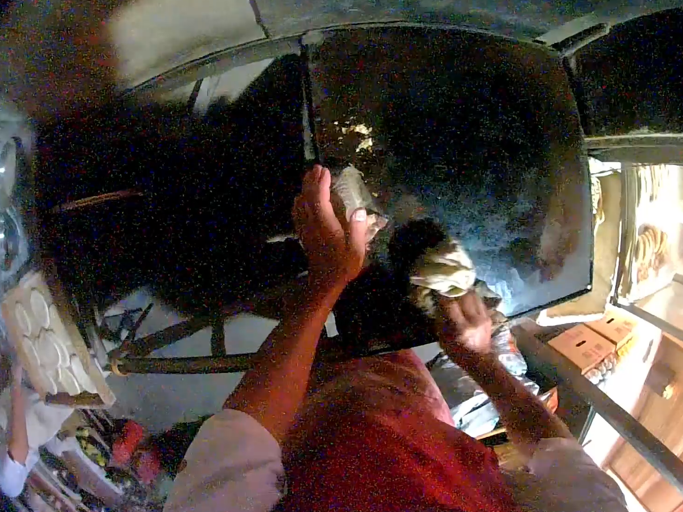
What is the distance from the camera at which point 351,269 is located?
39.4 cm

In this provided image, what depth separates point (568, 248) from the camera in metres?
0.479

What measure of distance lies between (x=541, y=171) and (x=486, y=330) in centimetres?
33.9

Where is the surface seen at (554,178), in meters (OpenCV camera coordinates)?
(0.438, -0.161, 0.451)

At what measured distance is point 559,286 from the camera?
1.621 feet

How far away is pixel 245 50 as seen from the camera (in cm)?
42.5

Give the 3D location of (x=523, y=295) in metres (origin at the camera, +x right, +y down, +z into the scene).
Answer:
(0.371, 0.083, 0.494)

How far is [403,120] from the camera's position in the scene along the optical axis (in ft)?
1.412

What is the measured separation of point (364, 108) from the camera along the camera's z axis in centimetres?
42.8

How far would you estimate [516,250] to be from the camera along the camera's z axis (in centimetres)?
47.6

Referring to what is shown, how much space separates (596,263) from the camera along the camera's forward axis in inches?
28.29

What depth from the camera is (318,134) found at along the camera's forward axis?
442mm

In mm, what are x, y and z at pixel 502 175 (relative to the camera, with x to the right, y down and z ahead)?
(297, -150, 452)
